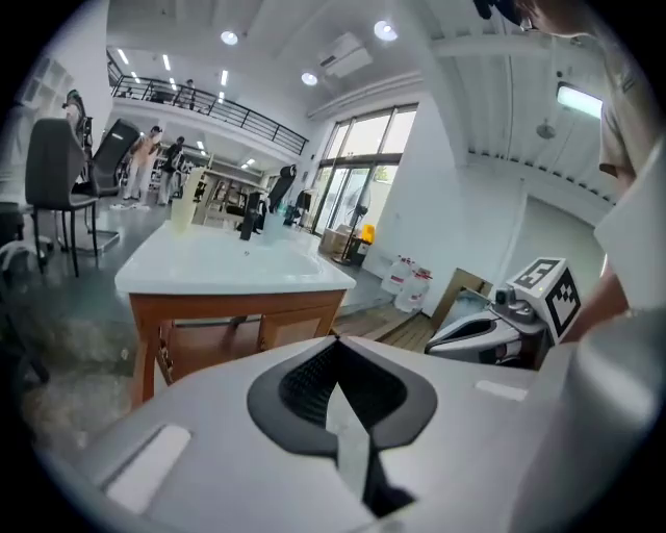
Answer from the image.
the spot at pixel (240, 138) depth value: 354.9 centimeters
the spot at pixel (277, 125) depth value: 399.0 centimeters
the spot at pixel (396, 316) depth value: 170.9 centimeters
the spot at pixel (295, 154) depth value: 472.8 centimeters
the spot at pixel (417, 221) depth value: 249.6 centimeters
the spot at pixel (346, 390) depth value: 8.8 centimeters
